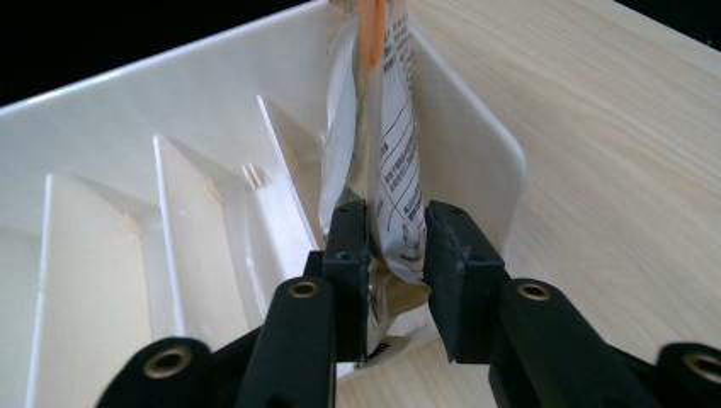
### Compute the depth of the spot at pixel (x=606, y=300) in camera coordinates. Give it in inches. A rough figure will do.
I'd say 7 inches.

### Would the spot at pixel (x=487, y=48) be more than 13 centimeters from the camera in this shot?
yes

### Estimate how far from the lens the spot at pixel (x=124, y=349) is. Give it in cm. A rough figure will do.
Around 16 centimeters.

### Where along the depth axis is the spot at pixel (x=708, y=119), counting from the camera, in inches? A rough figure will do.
That's 9 inches.

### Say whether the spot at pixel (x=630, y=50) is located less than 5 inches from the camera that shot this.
no

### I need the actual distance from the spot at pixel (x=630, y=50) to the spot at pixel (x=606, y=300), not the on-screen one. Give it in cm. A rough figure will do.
The distance is about 19 centimeters.

